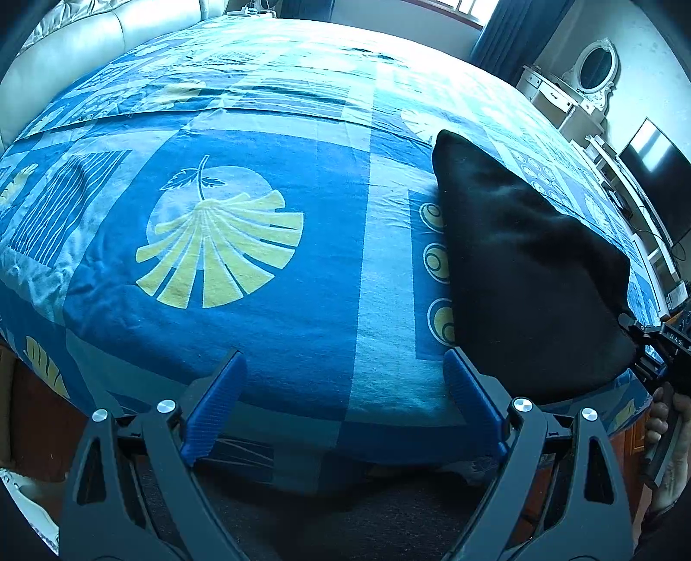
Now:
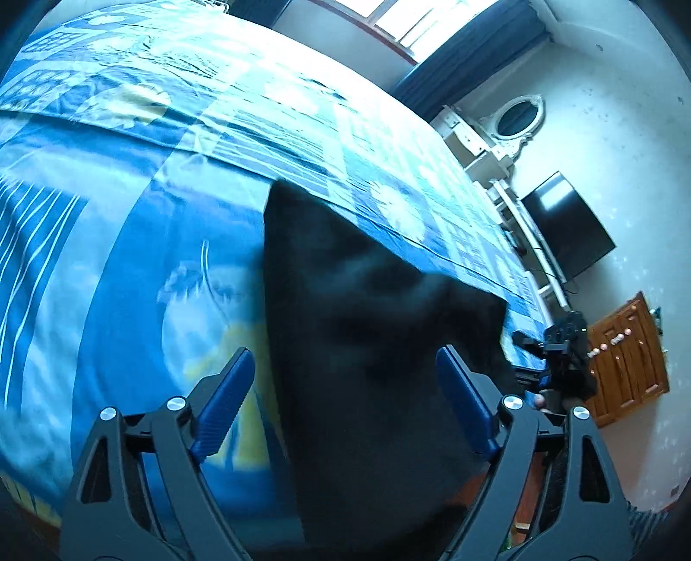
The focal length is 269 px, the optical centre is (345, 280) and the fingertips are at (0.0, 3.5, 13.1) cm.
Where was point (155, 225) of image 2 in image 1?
[173, 152]
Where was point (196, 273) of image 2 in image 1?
[193, 174]
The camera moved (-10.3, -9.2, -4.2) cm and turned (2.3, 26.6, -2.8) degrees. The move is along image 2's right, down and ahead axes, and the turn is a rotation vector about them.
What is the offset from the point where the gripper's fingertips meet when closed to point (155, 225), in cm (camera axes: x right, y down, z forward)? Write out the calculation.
Match in image 1: (173, 152)
Lens distortion: too large to triangulate
Depth: about 15.5 cm
Right of the camera: about -13.7 cm
Down from the camera: about -4.0 cm
Offset = (right, down, depth) - fingertips = (-13.7, -4.0, 15.5) - (0.0, 3.5, 13.1) = (-13.7, -7.5, 2.4) cm
Between the fingers? no
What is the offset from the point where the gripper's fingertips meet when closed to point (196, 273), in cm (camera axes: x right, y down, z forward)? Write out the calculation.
Match in image 1: (193, 174)
Lens distortion: too large to triangulate
Depth: about 16.1 cm
Right of the camera: about -10.1 cm
Down from the camera: about -0.5 cm
Offset = (right, down, depth) - fingertips = (-10.1, -0.5, 16.1) - (0.0, 3.5, 13.1) = (-10.1, -4.0, 3.0) cm
Between the fingers? no
